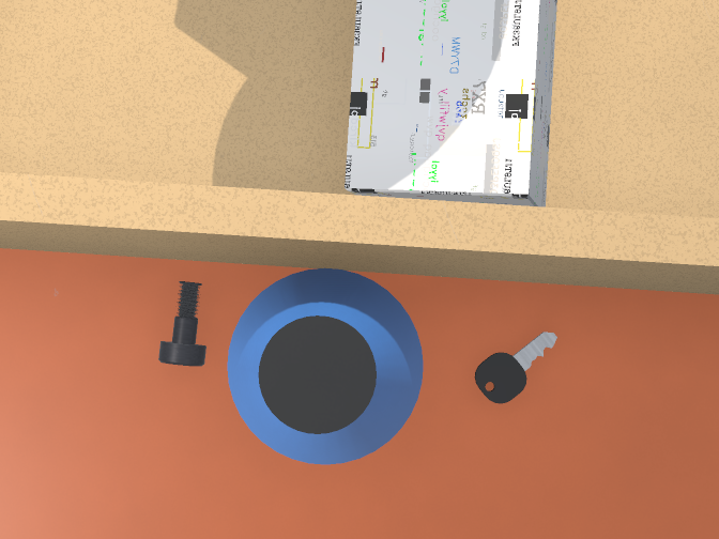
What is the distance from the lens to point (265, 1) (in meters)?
0.481

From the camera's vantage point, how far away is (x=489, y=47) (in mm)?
402

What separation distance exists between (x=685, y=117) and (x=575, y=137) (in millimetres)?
47

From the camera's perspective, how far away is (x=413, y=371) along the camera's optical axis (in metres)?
0.337

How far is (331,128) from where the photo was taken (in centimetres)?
47.9

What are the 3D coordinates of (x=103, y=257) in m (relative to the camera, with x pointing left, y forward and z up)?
(0.109, 0.479, 0.005)

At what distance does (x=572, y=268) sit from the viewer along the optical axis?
36.3cm

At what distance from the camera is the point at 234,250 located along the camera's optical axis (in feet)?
1.261

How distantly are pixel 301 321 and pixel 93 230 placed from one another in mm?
78

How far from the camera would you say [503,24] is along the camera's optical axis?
1.318ft

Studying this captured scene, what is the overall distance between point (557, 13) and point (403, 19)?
99mm

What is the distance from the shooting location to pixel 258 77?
48.0cm

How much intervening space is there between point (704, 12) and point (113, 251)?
266 millimetres

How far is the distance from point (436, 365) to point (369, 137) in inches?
4.47

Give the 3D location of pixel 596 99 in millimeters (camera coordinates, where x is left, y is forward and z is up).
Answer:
(-100, 479, 72)

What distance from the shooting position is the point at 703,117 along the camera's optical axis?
0.478 metres

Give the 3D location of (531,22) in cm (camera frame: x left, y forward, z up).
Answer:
(-6.1, 39.9, 8.7)
